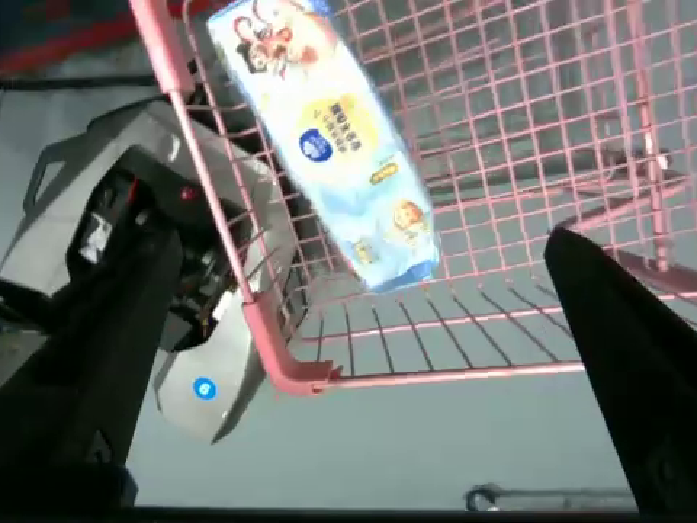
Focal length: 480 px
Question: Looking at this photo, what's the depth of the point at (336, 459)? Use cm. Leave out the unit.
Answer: 124

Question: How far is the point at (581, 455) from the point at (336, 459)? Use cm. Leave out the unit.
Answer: 61

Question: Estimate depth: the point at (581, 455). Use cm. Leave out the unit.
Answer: 119

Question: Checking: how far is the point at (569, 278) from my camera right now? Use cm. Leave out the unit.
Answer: 13

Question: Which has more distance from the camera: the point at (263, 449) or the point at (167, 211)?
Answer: point at (263, 449)

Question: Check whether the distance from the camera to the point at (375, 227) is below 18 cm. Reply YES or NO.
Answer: NO.

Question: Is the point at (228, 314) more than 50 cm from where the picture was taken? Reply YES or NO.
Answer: YES.

